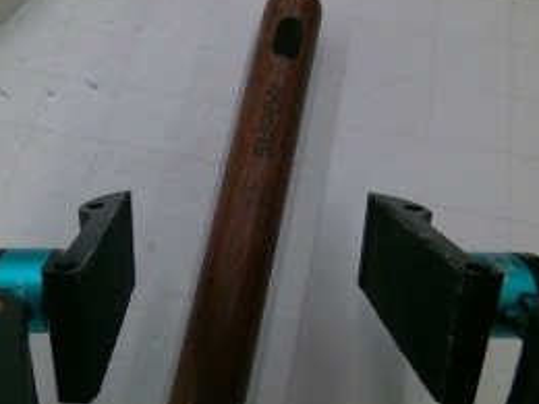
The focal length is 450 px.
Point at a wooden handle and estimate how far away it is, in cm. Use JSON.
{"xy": [247, 224], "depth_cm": 11.3}
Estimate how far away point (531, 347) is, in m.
0.061
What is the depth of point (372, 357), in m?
0.117
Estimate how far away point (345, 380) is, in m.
0.115
